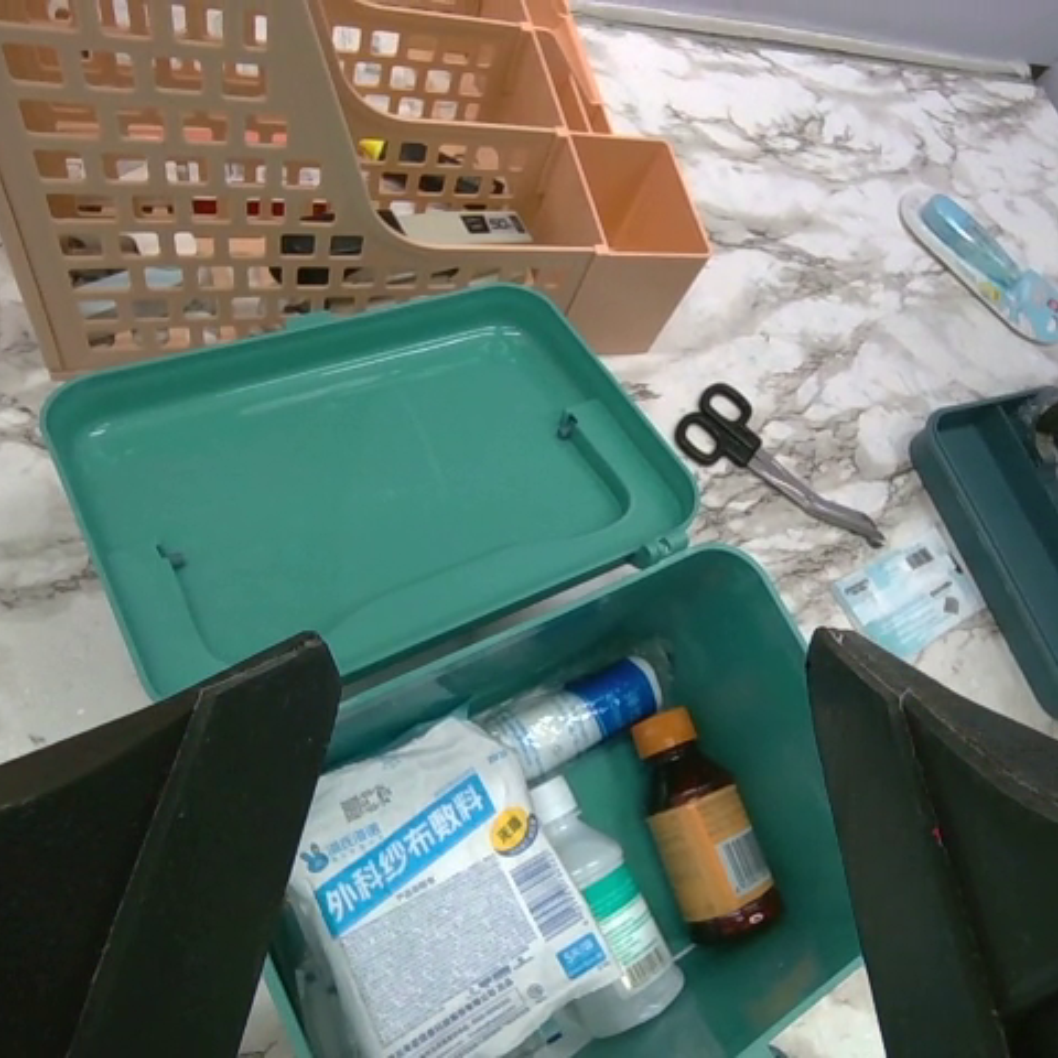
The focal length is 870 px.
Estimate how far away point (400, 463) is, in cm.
35.6
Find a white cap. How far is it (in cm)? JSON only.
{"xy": [552, 794], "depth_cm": 36.3}
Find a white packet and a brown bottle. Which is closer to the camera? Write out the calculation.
White packet: at (439, 909), depth: about 29.8 cm
Brown bottle: at (728, 898), depth: about 36.5 cm
Compare the depths: 29.8 < 36.5
Closer: white packet
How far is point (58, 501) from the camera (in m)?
0.38
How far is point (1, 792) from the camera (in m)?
0.08
